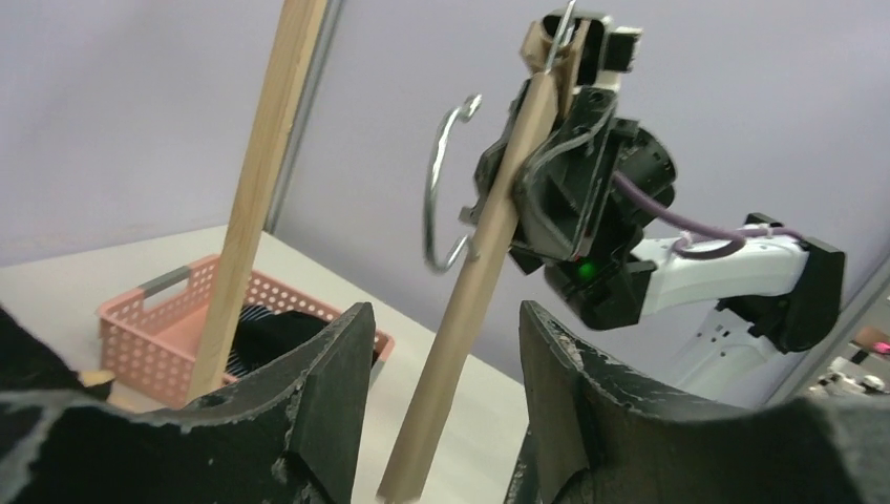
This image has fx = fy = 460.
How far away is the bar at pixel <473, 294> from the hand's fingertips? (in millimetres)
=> approx 41 mm
